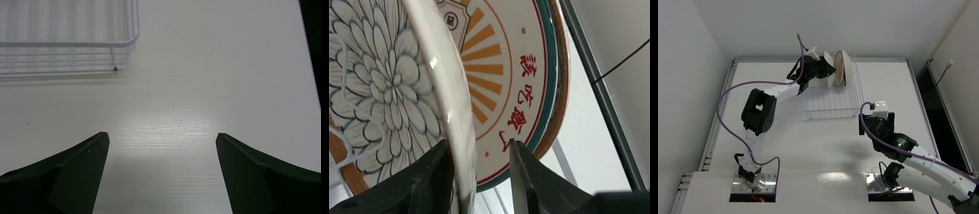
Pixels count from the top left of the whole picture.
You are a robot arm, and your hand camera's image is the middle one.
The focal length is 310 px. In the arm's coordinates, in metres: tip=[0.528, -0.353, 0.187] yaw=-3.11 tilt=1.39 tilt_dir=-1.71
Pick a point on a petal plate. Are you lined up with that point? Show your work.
Petal plate: pixel (381, 79)
Spot straight below the gripper: (353, 196)
Offset right in the image ≈ -0.037 m (measured parallel to the ground, though from here the point appears right of the landing spot)
Offset up in the image ≈ 0.045 m
Image right, in the arm's axes = (cos(yaw), sin(yaw)) = (cos(-3.11), sin(-3.11)) = (-1.000, -0.032)
Image up, in the arm's axes = (-sin(yaw), cos(yaw)) = (0.032, -1.000)
Move = offset right × image right + offset up × image up = -0.037 × (-1.000, -0.032) + 0.045 × (0.032, -1.000) = (0.038, -0.044) m
New position = tip + move = (0.528, -0.353) + (0.038, -0.044) = (0.566, -0.397) m
Length of the move = √(0.038² + (-0.044)²) = 0.058 m
Lined up (within 0.02 m)? 0.058 ≥ 0.02, so no
